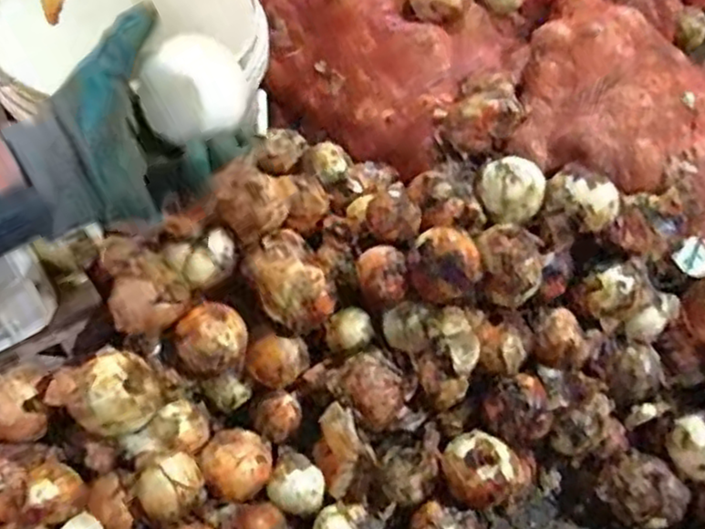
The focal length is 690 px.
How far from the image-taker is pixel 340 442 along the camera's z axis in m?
0.806

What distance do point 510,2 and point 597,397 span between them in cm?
63.3

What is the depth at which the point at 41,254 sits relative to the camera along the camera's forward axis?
832 millimetres

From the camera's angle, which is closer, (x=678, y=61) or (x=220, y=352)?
(x=220, y=352)

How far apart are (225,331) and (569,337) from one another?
424 millimetres

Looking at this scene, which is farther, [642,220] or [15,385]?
[642,220]

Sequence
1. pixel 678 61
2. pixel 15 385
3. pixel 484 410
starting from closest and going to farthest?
pixel 15 385, pixel 484 410, pixel 678 61

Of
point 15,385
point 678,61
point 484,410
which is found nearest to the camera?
point 15,385

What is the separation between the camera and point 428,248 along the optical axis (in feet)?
2.626

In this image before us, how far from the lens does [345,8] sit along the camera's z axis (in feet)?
3.367

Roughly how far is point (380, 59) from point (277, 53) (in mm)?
163

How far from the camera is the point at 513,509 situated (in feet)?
2.875

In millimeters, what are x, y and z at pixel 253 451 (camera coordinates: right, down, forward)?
(-116, 219, 805)

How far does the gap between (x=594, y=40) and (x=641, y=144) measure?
162 mm

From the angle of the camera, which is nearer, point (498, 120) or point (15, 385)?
point (15, 385)

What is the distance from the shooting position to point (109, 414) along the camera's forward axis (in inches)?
29.51

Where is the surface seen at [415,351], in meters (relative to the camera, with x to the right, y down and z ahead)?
(0.076, 0.106, 0.841)

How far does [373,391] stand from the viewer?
0.795 m

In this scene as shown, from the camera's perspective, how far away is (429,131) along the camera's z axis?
982 mm

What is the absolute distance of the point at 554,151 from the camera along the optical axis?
3.078 ft

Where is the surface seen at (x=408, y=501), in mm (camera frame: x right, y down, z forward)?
(67, 284, 830)

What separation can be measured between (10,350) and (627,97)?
84.7 centimetres

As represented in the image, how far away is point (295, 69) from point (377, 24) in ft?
0.460
